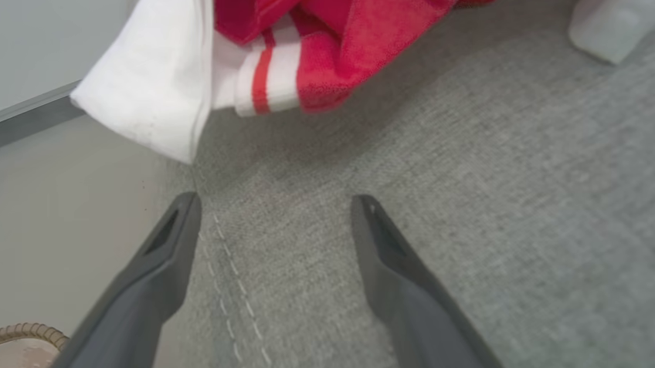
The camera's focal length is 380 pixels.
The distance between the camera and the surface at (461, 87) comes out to 4.0 inches.
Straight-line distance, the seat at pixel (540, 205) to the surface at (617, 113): 1.1 inches.
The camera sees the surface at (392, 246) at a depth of 3.3 inches.
